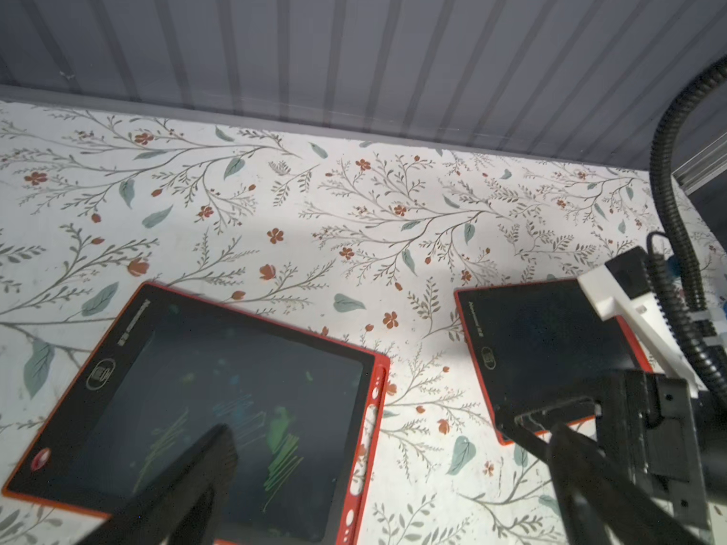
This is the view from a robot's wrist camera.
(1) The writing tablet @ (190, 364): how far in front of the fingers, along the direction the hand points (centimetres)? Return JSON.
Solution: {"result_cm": 12.6}
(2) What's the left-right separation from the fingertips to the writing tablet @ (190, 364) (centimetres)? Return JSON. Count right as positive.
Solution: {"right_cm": -15.5}
